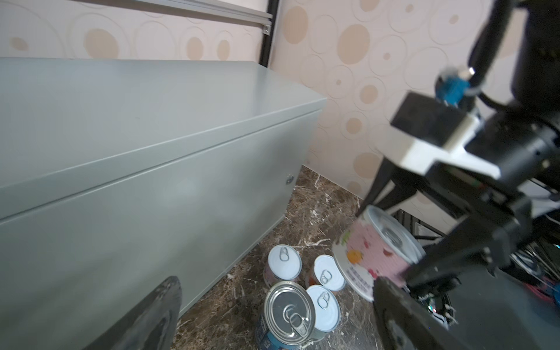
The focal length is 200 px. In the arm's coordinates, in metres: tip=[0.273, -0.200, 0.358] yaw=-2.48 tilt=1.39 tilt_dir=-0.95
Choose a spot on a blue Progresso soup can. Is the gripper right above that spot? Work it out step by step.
Blue Progresso soup can: pixel (286, 318)
Going straight down, the gripper lands at: (274, 291)
Gap right in the image ~ 0.071 m
Gap up in the image ~ 0.072 m, ignoring height (the point only appears below the landing spot because of the viewpoint)
Image right, in the arm's axes = (cos(yaw), sin(yaw)) = (cos(-2.48), sin(-2.48)) = (-0.789, -0.614)
Image up, in the arm's axes = (-sin(yaw), cos(yaw)) = (0.614, -0.789)
Move = gap right * image right + gap up * image up = 0.071 * (-0.789, -0.614) + 0.072 * (0.614, -0.789) = (-0.012, -0.100) m
Target = tip + move = (0.273, -0.200) + (-0.012, -0.100) = (0.261, -0.300) m
Distance to move = sqrt((-0.012)**2 + (-0.100)**2) = 0.101 m
Lined up (within 0.02 m)? 0.101 >= 0.02, so no
